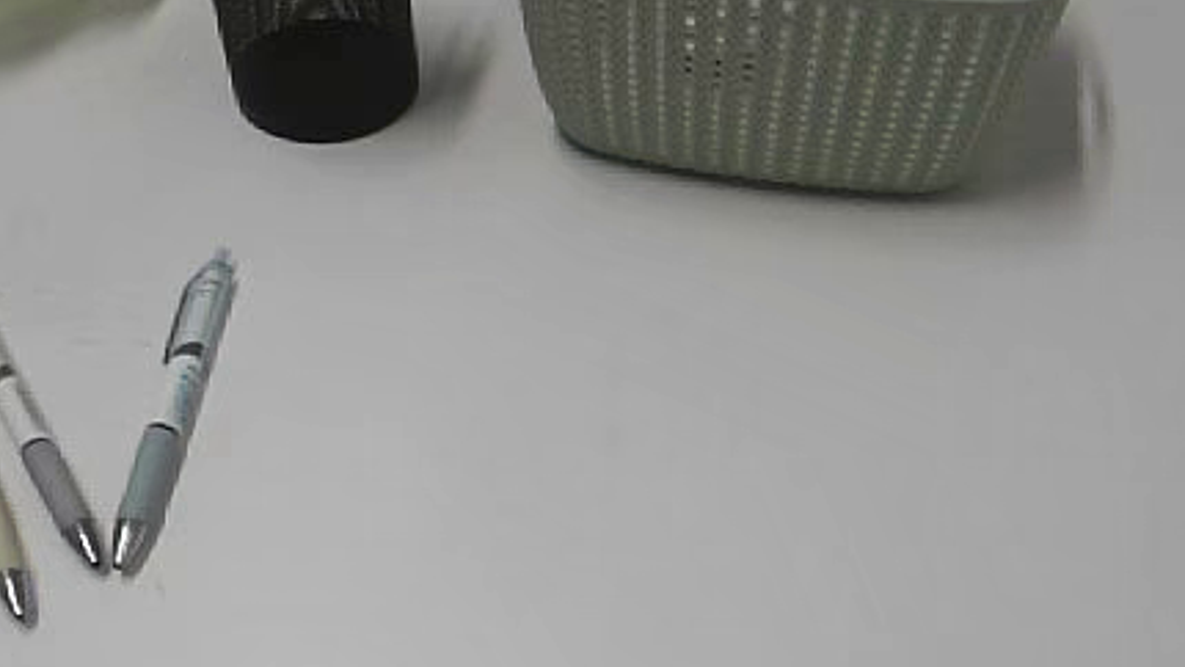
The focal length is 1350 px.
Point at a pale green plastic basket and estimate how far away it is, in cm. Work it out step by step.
Location: (855, 78)
Endpoints: (536, 60), (1026, 60)
Size in pixels = 1026 - 536 = 490 px
Real size ≈ 16.9 cm
Depth = focal length · real size / size in pixels = 1350 · 16.9 / 490 = 46.6 cm
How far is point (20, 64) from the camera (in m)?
0.555
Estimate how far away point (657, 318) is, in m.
0.466
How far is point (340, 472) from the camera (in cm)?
42.6
